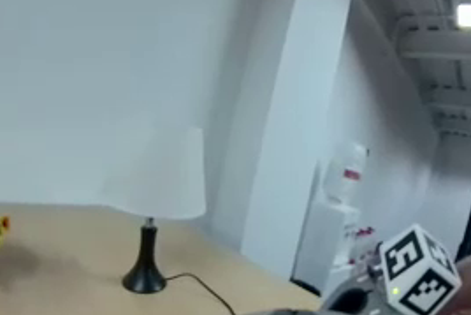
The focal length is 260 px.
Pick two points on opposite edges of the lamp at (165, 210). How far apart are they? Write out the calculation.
Actual size ≈ 15.1 cm
Opposite edges: (123, 210), (204, 210)
Size in pixels = 204 − 123 = 81 px
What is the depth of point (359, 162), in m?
1.791
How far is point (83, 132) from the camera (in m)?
0.833
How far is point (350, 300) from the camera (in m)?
0.329
